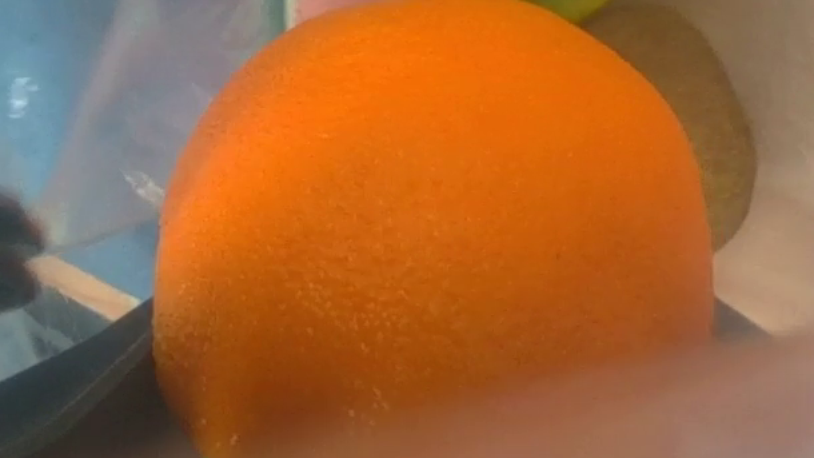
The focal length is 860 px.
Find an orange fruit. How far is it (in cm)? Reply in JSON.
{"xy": [434, 238], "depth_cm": 8.5}
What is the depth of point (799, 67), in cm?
22.0
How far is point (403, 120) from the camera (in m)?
0.088
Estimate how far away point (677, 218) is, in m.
0.096
